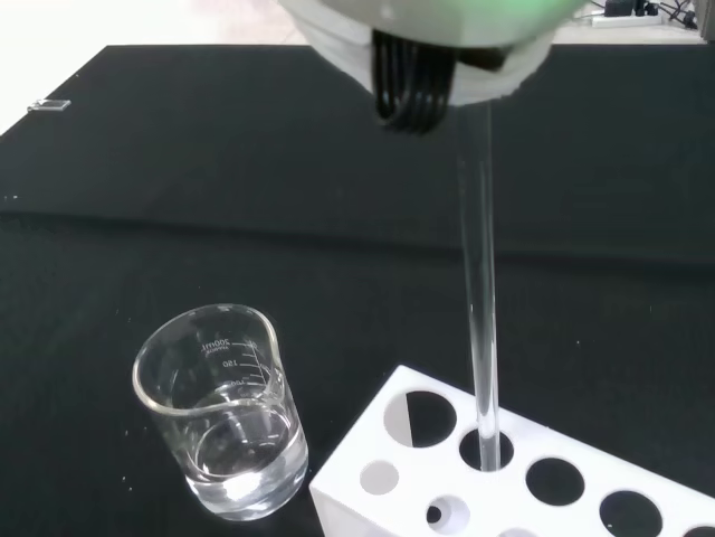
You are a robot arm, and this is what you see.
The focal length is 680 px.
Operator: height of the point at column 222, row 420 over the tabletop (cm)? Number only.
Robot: 8.7
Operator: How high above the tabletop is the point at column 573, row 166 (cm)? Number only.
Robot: 0.0
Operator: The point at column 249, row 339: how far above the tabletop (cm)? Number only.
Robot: 7.6
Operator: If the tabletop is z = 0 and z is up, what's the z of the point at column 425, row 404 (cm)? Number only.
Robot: 8.0
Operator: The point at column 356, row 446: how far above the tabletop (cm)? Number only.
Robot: 8.8
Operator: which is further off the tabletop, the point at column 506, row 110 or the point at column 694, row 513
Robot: point at column 694, row 513
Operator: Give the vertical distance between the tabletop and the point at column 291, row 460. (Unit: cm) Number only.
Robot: 2.3
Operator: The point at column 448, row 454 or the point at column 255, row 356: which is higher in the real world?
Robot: point at column 448, row 454
